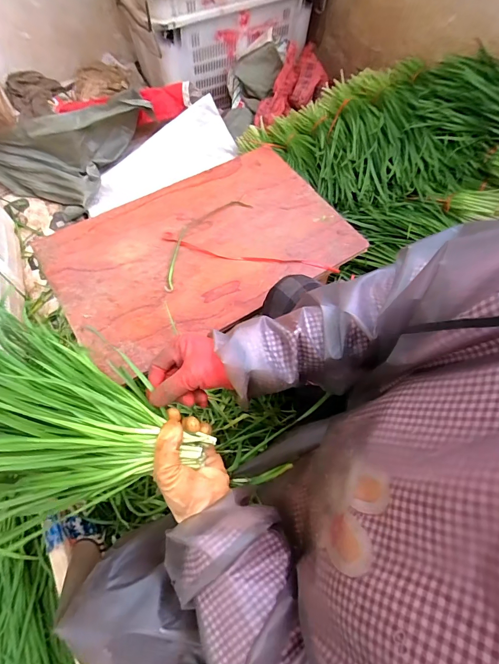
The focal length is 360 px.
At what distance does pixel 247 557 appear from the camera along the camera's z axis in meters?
0.36

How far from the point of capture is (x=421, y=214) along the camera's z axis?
1.00 metres

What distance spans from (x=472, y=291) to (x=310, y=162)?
1.02 metres

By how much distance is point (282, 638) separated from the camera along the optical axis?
0.31m

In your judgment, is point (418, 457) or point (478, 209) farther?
point (478, 209)

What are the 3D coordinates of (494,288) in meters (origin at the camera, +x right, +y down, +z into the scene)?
(0.183, -0.032, 0.274)

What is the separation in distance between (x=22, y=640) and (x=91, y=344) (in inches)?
19.56

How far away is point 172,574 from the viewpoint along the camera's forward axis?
365 mm

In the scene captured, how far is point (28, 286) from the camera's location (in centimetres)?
114.9

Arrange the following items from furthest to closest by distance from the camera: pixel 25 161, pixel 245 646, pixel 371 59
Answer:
pixel 371 59
pixel 25 161
pixel 245 646

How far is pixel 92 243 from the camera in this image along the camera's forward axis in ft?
2.44

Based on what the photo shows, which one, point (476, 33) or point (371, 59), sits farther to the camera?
point (371, 59)

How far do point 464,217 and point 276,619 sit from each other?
104.6 cm

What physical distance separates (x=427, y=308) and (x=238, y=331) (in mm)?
189

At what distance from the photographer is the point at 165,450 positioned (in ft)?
1.23

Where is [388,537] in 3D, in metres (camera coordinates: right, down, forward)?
(0.097, 0.143, 0.250)

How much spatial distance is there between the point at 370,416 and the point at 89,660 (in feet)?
1.26

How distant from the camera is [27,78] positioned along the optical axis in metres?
1.58

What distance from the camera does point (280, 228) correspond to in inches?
30.77

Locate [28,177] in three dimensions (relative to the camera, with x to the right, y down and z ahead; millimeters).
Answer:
(-791, -551, 1278)

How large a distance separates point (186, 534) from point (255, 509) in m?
0.08

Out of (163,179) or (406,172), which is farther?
(163,179)

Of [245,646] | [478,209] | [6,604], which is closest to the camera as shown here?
[245,646]
